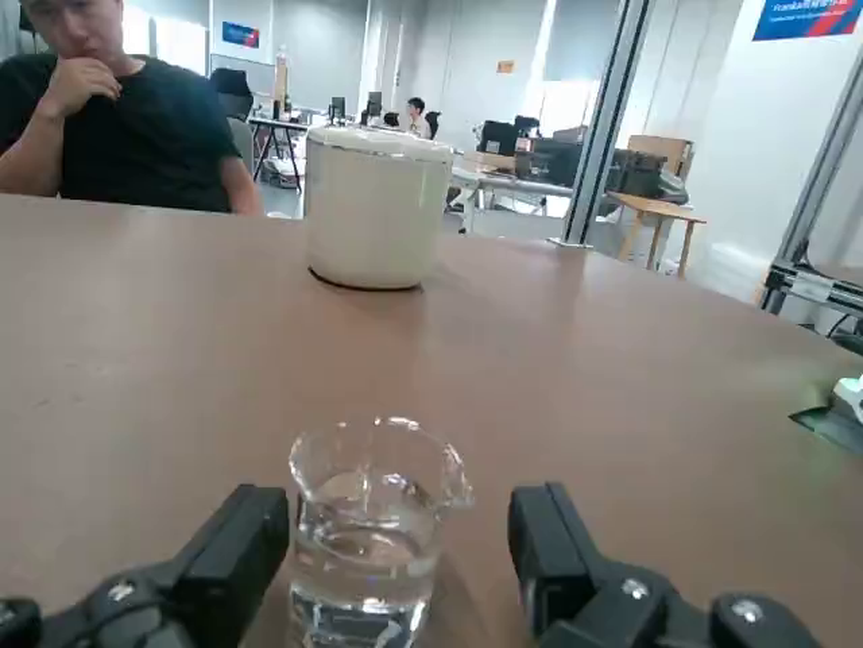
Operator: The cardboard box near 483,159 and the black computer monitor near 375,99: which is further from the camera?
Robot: The black computer monitor.
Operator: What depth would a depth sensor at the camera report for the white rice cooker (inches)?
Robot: Roughly 17.9 inches.
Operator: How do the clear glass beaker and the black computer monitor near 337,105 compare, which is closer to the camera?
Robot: The clear glass beaker.
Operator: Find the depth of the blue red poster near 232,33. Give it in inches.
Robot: Roughly 224.4 inches.
